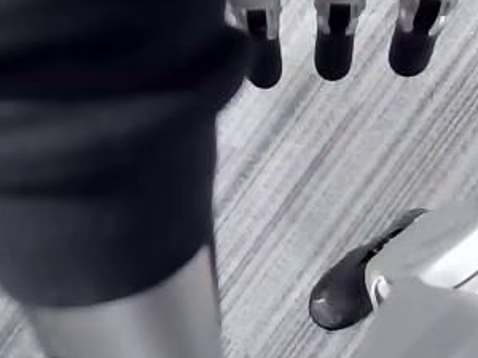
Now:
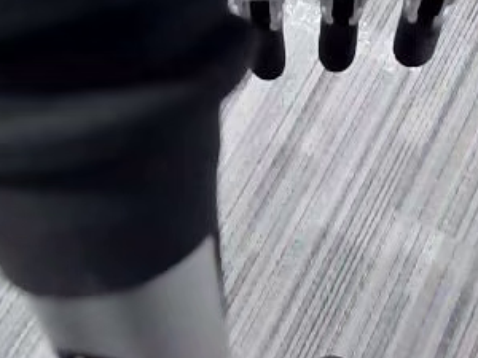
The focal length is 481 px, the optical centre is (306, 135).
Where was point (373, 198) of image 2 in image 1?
out of view
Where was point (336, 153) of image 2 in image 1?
[457, 8]
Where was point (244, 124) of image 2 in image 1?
out of view
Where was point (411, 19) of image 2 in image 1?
on the gripper
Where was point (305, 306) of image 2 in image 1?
[403, 159]
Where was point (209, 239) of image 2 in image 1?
on the gripper
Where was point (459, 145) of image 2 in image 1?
out of view
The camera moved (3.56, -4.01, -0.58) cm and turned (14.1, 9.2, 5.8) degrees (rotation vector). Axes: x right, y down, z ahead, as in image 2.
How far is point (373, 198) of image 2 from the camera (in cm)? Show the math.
In image 1: out of view, so can't triangulate
Depth ≈ 60.0 cm
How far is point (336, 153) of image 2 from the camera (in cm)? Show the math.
In image 1: (457, 8)
Lens distortion: small
Corrected for the turn = (457, 8) rotated by (-14.1, -9.2, -5.8) degrees = (365, 122)
Disparity in y = 122 − 153 = -31 px
Pixels from centre = 122 − 135 = -13 px
Depth = (focal length × move down − pixels from centre × move ahead) / disparity = (481 × (-4.01) − (-13) × (-0.58)) / (-31) = (-1928.81 − 7.54) / (-31) = -1936.35 / (-31) = 62.5 cm
